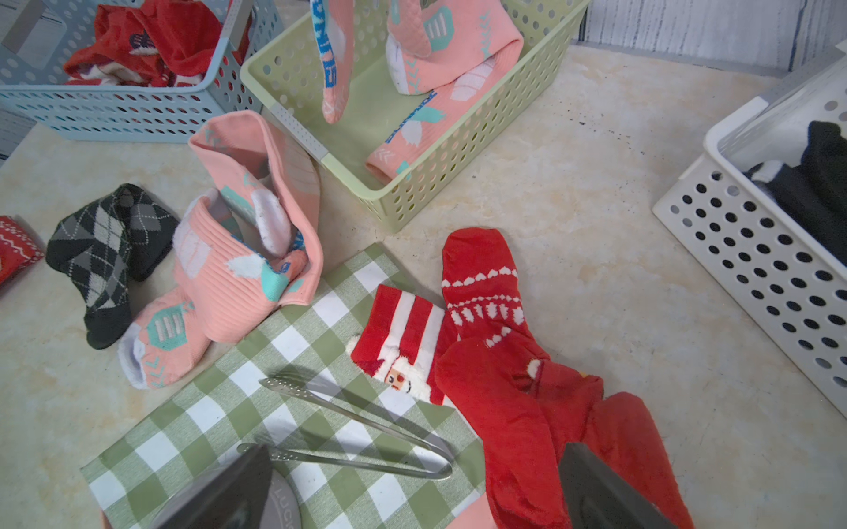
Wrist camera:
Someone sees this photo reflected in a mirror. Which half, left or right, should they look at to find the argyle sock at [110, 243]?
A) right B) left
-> A) right
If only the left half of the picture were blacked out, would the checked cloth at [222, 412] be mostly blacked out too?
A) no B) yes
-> B) yes
